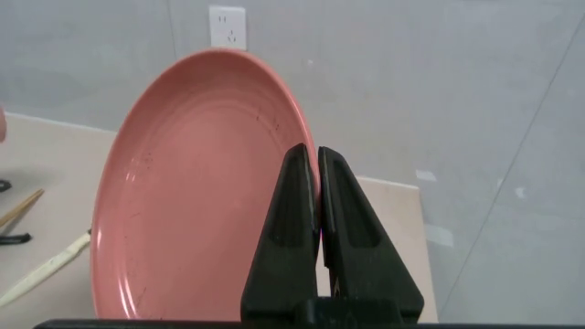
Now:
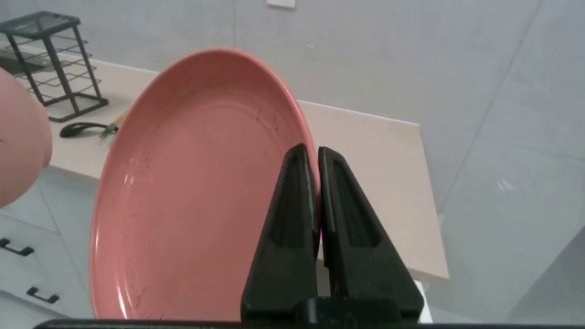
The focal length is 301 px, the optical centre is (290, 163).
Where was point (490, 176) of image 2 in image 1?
[517, 242]
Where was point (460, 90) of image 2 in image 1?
[468, 136]
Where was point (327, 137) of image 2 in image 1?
hidden
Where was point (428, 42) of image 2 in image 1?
[419, 77]
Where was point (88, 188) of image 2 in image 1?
out of view
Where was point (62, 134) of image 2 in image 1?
out of view
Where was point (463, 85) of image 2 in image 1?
[472, 130]
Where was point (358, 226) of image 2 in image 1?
on the gripper
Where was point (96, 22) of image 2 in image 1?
[17, 70]
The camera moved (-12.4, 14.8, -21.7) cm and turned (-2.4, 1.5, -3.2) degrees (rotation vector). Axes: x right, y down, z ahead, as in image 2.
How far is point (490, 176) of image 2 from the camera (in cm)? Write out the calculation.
Match in image 1: (517, 242)
Lens distortion: small
Corrected for the turn = (517, 242) rotated by (2.4, -1.5, 3.2) degrees = (498, 239)
Parallax in y = 239 − 176 = 63 px
Pixels from centre = 239 − 163 = 76 px
Depth = (focal length × move down − pixels from centre × move ahead) ÷ parallax = (301 × 14.8 − 76 × (-21.7)) ÷ 63 = (4454.8 − (-1649.2)) ÷ 63 = 6104 ÷ 63 = 96.9 cm
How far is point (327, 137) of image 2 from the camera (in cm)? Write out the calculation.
Match in image 1: hidden, so can't triangulate
Estimated depth ≈ 86.0 cm
